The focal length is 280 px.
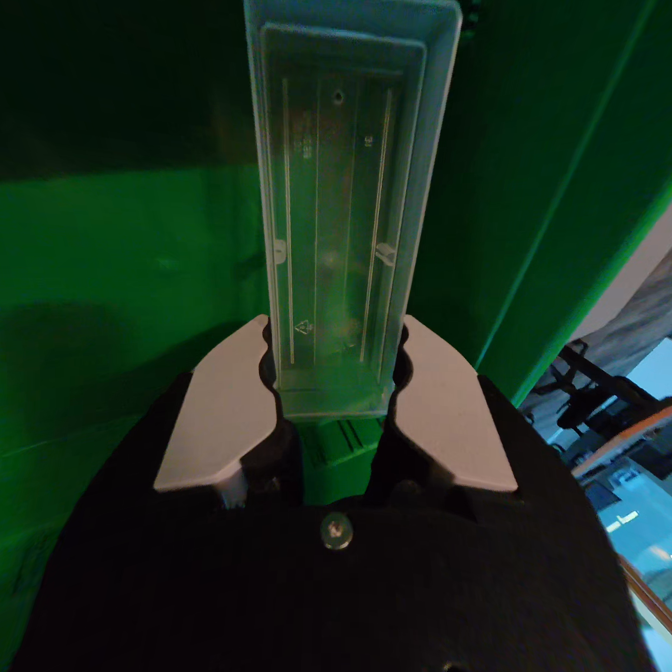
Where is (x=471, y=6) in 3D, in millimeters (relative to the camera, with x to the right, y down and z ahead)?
(48, -116, 99)

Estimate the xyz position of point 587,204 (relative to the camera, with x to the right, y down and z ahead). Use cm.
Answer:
(8.1, -4.2, 9.0)

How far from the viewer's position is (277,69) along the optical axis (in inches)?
3.46

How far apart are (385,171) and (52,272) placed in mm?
140

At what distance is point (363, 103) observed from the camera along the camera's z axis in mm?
98

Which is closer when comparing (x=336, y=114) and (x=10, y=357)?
(x=336, y=114)

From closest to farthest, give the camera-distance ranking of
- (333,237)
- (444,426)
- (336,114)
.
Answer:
(444,426) < (336,114) < (333,237)

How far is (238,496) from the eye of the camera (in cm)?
6.7

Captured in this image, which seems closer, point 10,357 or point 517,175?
point 517,175

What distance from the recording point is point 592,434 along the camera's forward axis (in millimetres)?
1638

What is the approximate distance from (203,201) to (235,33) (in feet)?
0.184

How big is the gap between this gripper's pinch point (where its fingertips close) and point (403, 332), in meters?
0.039

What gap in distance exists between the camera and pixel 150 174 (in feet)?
0.357

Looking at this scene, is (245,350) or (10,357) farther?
(10,357)

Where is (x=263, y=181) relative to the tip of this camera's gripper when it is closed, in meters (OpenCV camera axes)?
(-0.023, -0.041, -0.055)

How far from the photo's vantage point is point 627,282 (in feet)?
1.168

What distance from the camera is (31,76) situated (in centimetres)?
8.4

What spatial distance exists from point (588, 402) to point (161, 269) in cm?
282.1

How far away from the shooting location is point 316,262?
122 mm

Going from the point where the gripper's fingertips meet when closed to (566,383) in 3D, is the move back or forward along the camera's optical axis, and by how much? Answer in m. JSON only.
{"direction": "forward", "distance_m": 2.144}

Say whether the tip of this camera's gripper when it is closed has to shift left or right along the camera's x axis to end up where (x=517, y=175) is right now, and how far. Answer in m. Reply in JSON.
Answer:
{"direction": "right", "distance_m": 0.068}

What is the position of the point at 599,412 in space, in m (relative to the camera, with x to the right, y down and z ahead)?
(1.940, 0.561, 2.076)

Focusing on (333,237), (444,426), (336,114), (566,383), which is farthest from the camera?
(566,383)

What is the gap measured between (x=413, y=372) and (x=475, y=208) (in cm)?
8.4

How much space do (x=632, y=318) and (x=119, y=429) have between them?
376.5cm

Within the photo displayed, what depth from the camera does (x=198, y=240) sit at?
0.130 m

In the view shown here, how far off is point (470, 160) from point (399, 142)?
0.040 metres
